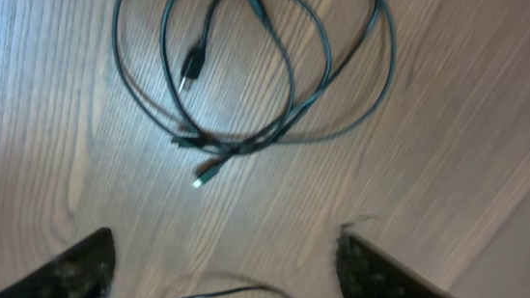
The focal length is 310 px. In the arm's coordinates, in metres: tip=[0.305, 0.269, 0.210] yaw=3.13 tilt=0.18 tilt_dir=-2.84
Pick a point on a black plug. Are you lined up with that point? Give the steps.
Black plug: at (196, 55)
Where the gripper would land: (189, 80)
Gap right in the image ≈ 0.007 m
Gap up in the image ≈ 0.023 m
Image right, in the arm's axes = (cos(yaw), sin(yaw)) = (cos(3.13), sin(3.13)) = (-1.000, 0.012)
Image up, in the arm's axes = (-sin(yaw), cos(yaw)) = (-0.012, -1.000)
Move = gap right * image right + gap up * image up = 0.007 * (-1.000, 0.012) + 0.023 * (-0.012, -1.000) = (-0.007, -0.023) m
Target = tip + move = (0.305, 0.269) + (-0.007, -0.023) = (0.298, 0.246) m
Length of the move = sqrt((-0.007)^2 + (-0.023)^2) = 0.024 m
Lined up (within 0.02 m)? 0.024 >= 0.02, so no
